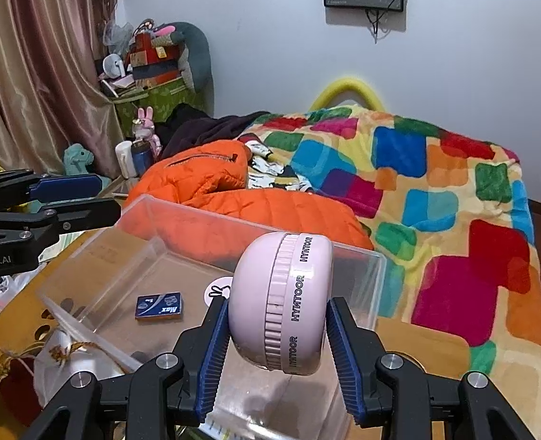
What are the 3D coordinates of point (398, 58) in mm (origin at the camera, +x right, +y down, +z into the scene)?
(646, -832, 1236)

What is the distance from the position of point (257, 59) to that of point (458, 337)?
1727 mm

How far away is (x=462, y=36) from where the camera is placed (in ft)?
3.251

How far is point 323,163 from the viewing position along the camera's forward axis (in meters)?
0.704

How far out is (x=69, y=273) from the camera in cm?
21.8

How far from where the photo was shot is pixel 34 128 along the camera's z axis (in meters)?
1.304

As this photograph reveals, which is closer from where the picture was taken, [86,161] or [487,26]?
[487,26]

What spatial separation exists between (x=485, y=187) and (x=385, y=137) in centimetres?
29.4

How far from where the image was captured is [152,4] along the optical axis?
1.513 metres

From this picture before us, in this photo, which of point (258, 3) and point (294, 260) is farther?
point (258, 3)

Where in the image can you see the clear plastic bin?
(357, 265)

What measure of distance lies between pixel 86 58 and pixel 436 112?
2136 millimetres

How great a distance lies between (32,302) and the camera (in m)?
0.270

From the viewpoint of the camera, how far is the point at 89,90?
58.38 inches

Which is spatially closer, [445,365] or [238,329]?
[238,329]

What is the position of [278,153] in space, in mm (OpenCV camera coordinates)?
(19, -166, 719)

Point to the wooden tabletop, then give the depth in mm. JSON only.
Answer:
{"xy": [414, 341], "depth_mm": 236}

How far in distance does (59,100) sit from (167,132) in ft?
3.354

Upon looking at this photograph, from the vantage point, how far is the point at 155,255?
1.067 ft
